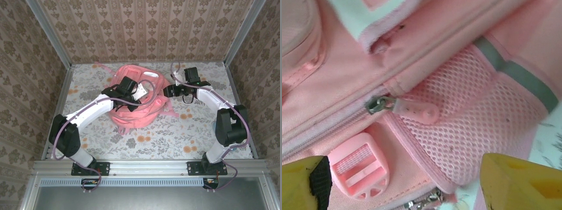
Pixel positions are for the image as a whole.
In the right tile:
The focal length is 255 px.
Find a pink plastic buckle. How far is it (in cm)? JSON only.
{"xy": [358, 170], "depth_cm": 15.6}
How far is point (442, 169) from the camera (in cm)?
15.2
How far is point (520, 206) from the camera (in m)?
0.065
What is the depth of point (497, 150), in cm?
14.9
